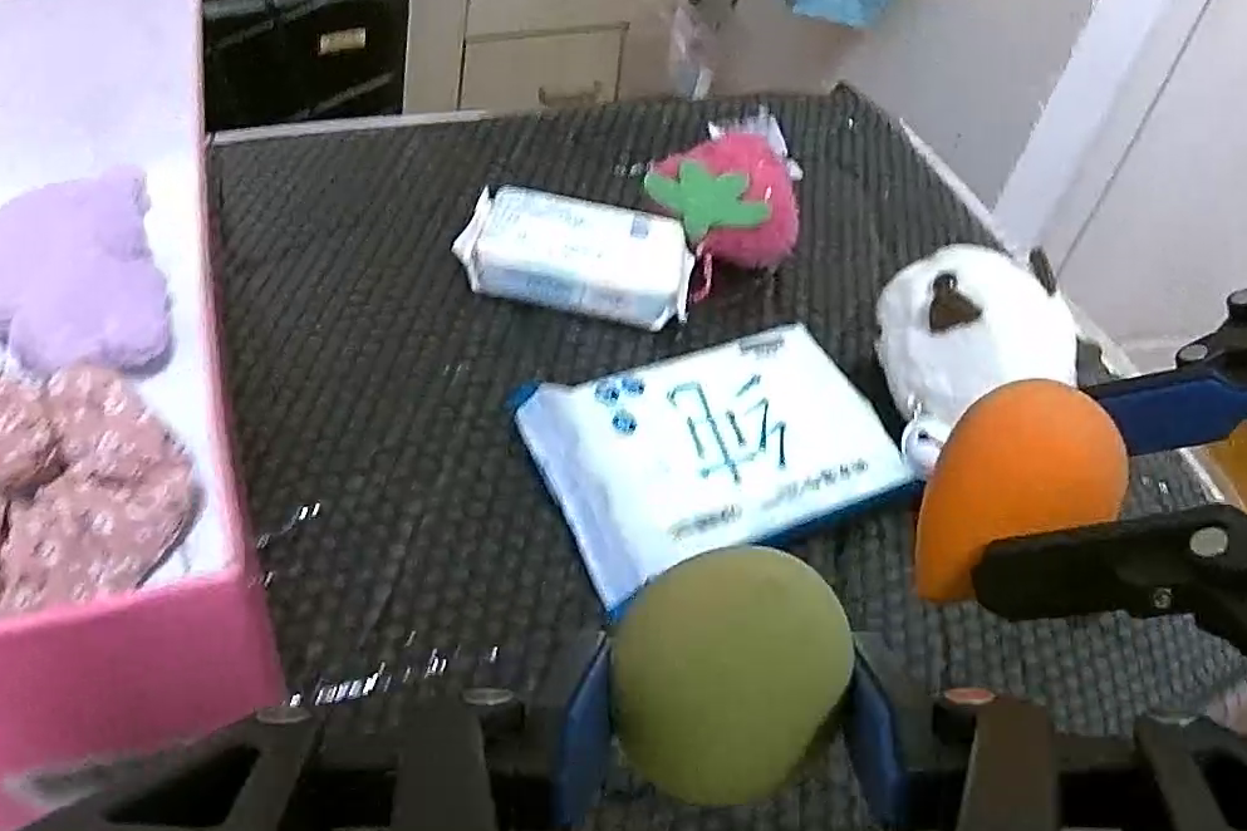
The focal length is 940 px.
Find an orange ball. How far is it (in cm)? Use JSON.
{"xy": [1037, 457], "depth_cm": 18.2}
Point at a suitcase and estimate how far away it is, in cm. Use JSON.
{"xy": [305, 20], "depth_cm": 76.7}
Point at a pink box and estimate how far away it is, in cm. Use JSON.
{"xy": [62, 99], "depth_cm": 28.6}
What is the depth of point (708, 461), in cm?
29.9
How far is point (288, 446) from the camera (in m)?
0.279
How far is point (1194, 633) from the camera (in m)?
0.319
